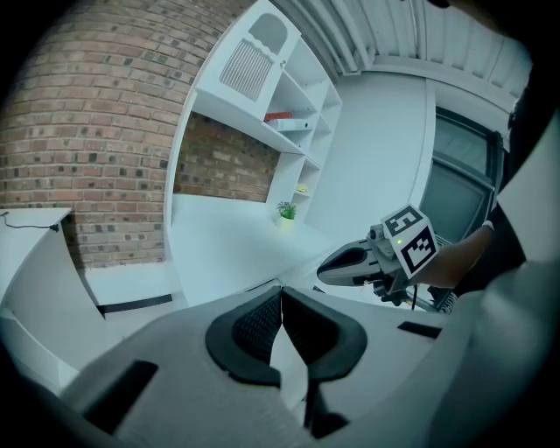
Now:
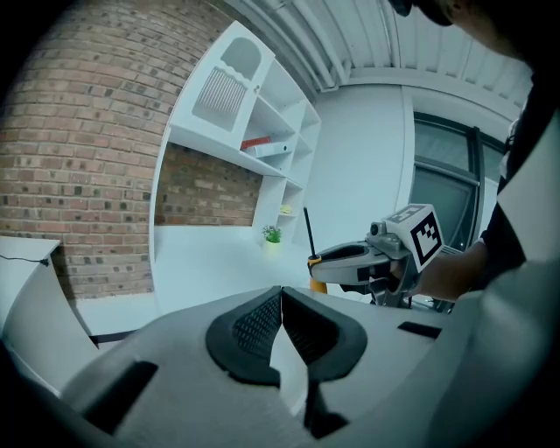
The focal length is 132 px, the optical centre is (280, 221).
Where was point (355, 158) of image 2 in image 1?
[374, 145]
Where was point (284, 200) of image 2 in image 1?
[301, 179]
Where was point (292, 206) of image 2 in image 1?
[308, 185]
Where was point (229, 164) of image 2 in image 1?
[248, 138]
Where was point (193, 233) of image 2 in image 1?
[209, 203]
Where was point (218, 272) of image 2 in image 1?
[234, 240]
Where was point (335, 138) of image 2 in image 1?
[355, 122]
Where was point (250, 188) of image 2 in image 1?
[266, 165]
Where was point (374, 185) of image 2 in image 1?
[391, 174]
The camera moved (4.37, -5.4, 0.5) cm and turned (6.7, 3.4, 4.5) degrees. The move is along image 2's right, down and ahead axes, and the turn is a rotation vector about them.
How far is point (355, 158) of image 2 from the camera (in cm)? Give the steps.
Same point in image 1: (374, 145)
Lens distortion: too large to triangulate
Estimated depth: about 110.9 cm
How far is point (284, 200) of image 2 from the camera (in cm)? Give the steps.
Same point in image 1: (301, 179)
Lens distortion: small
Without the rotation = (301, 179) rotated by (-6.7, -3.4, -4.5) degrees = (290, 195)
Parallax in x = 290 - 284 = 6 px, too small to triangulate
Estimated depth: about 119.1 cm
